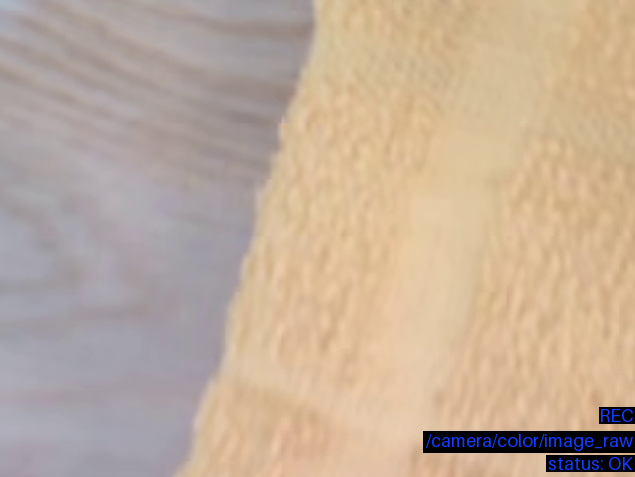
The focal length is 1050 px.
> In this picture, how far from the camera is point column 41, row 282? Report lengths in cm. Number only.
19.1
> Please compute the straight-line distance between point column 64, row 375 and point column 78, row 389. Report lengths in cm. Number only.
0.3
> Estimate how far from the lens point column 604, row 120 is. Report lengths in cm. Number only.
17.2
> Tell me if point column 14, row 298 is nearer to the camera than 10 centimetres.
no
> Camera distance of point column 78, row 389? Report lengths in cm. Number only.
19.0
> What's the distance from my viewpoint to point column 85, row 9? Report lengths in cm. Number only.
19.1
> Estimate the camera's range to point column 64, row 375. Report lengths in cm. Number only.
19.1
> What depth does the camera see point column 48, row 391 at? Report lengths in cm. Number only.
19.1
